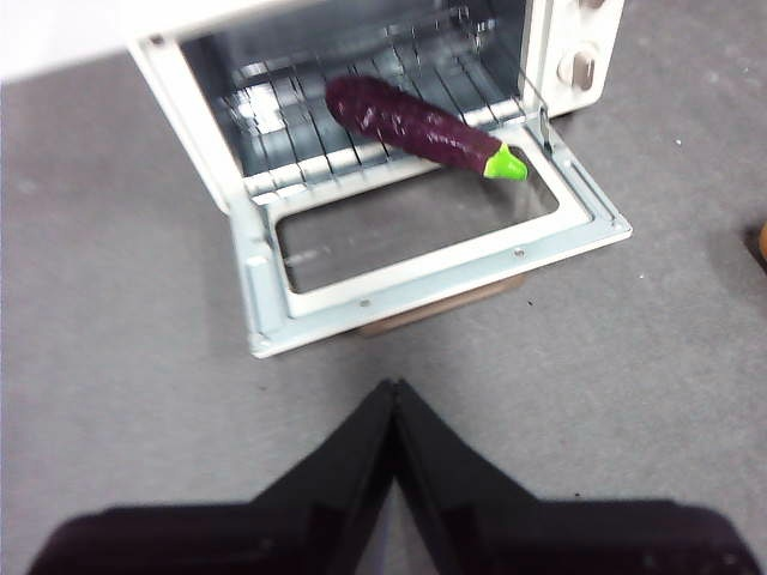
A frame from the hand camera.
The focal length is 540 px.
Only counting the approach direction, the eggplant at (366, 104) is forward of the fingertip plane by 338 millimetres.
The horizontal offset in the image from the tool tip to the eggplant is 22 millimetres left.
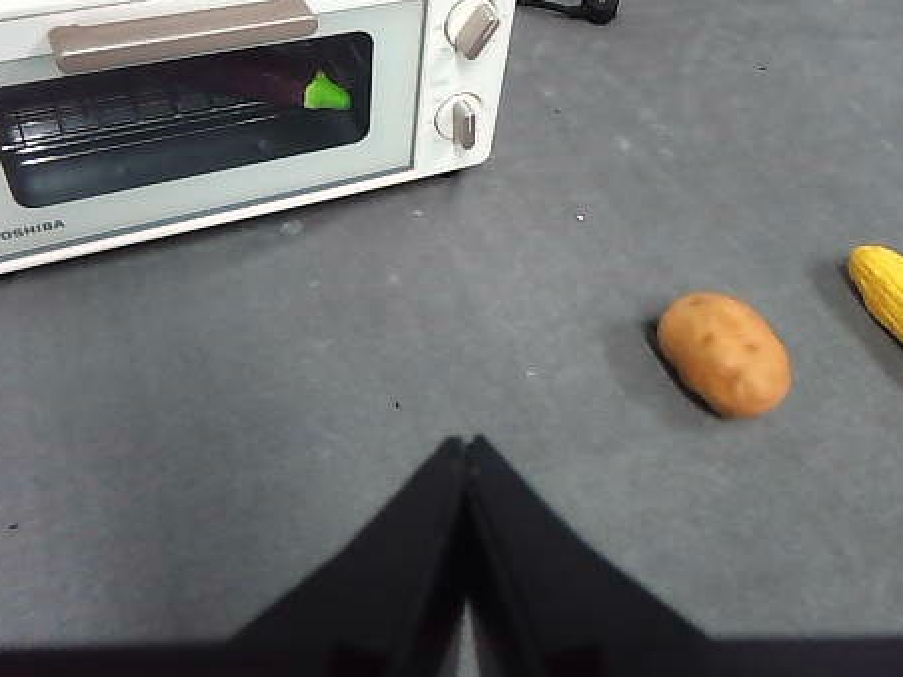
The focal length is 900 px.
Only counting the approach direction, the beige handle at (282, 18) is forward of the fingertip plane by 404 millimetres.
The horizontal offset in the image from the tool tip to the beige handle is 99 millimetres left.
